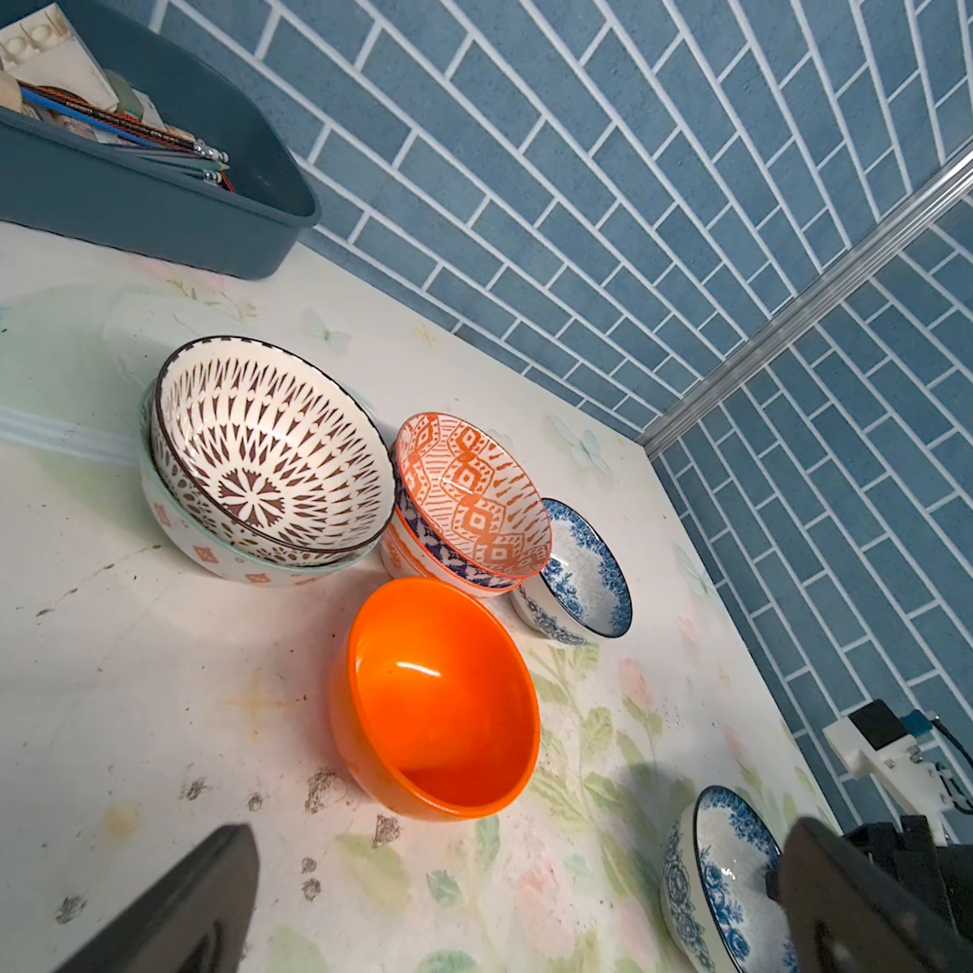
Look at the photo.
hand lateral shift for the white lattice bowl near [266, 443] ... Left: 136 millimetres.
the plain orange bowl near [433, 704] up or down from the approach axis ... Down.
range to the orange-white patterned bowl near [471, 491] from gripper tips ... 302 millimetres.
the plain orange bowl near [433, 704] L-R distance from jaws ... Left: 45 millimetres.
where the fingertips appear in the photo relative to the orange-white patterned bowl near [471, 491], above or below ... Below.
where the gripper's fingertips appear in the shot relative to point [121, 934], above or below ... Above.
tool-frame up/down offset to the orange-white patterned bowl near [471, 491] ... Down: 70 millimetres.
